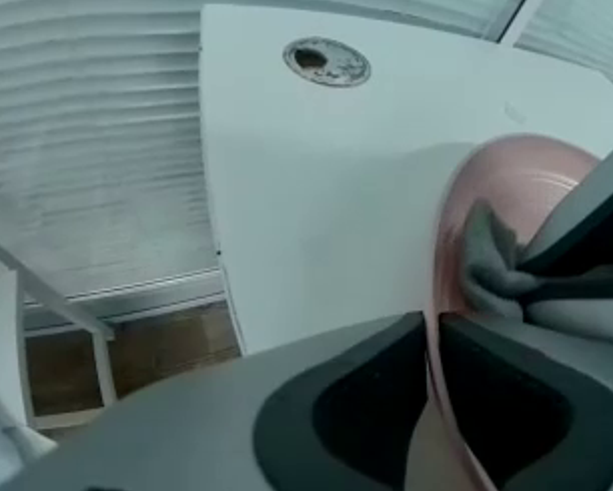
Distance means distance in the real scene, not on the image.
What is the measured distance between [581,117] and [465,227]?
12.57 inches

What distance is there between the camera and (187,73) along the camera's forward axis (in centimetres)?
30.9

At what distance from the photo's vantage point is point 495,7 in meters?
0.266

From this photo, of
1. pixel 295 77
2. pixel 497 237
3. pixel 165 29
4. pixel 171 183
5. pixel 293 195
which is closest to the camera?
pixel 497 237

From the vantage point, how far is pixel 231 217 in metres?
0.138

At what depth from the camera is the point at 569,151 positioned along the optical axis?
128 mm

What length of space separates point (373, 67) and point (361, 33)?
0.185 ft

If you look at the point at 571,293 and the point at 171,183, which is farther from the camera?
the point at 171,183

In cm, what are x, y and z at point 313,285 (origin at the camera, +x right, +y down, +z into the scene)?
(0.3, 1.6, 13.0)

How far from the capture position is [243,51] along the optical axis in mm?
191

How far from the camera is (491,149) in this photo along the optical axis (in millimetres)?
127

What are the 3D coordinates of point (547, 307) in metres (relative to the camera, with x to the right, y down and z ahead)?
(0.091, 0.031, 0.096)

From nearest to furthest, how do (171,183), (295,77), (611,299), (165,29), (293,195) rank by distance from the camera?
(611,299) < (293,195) < (295,77) < (165,29) < (171,183)

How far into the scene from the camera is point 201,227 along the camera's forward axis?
0.585 meters

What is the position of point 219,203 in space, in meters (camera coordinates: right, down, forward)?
(-0.039, -0.017, 0.140)

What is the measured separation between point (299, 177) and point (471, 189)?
8.6cm

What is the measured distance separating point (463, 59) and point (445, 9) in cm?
10.1

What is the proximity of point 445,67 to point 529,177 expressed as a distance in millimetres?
158

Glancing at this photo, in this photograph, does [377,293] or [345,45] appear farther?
[345,45]

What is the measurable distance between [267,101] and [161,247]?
1.670 feet

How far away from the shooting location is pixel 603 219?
7.6 centimetres

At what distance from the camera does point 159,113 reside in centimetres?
34.6
